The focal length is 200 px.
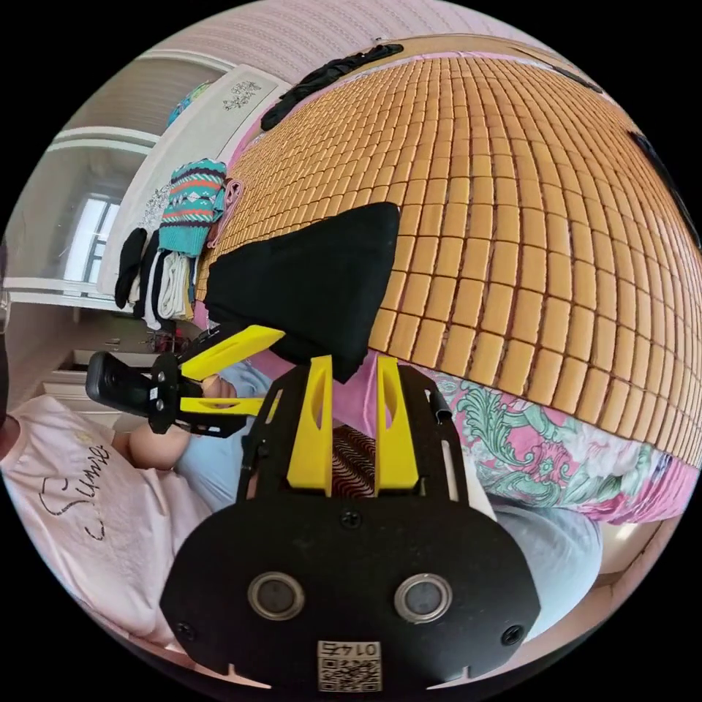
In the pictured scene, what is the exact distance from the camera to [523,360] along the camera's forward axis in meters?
0.105

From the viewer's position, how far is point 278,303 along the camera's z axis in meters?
0.221

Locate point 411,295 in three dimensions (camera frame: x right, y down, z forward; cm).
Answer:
(4.6, -4.9, 15.4)

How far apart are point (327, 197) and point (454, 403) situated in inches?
11.29

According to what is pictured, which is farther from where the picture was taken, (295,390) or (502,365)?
(502,365)

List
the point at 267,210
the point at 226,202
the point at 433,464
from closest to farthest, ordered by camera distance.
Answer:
the point at 433,464
the point at 267,210
the point at 226,202

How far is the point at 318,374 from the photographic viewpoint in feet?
0.333

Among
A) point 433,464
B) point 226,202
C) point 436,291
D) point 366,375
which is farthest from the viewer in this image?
point 226,202

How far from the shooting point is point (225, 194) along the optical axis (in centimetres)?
40.0

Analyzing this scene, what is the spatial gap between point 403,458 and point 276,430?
0.048 m

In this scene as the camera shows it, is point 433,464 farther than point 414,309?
No

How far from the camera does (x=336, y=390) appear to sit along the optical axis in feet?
0.658

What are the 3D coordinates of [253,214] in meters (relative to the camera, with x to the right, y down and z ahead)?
(-0.211, -0.301, 0.344)

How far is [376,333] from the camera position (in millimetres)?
170

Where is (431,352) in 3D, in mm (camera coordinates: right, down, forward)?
(57, -3, 143)

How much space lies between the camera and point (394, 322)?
0.162m

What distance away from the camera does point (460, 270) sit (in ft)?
0.438

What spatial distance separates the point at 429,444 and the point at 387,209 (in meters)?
0.189

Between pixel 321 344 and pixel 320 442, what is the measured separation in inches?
4.67

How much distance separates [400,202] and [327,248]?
0.087 meters

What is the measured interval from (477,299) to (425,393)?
8.5cm

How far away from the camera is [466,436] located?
0.418ft

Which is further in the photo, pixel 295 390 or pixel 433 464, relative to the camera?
pixel 295 390
